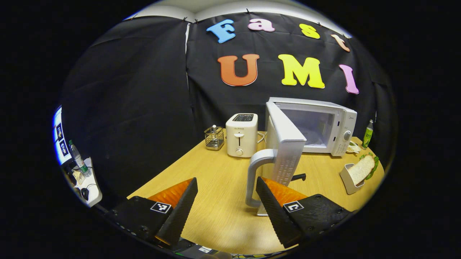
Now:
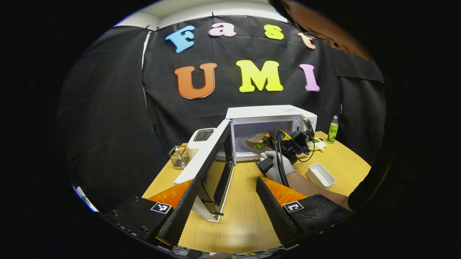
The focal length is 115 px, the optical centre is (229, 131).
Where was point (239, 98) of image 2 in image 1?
[280, 91]
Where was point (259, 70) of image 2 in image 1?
[301, 65]
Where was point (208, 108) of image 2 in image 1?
[249, 97]
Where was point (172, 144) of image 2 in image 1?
[208, 125]
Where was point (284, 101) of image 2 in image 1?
[325, 99]
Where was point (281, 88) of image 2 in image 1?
[322, 86]
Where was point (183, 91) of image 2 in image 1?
[225, 78]
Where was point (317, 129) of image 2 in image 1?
[353, 133]
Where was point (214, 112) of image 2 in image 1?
[255, 101]
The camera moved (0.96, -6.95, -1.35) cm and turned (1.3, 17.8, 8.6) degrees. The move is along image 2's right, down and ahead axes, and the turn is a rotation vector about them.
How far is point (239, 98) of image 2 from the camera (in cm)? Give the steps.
In image 1: (280, 91)
Lens distortion: too large to triangulate
Depth by eye: about 78.5 cm
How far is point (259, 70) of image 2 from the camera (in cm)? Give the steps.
In image 1: (301, 65)
Lens distortion: too large to triangulate
Depth by eye: about 72.0 cm
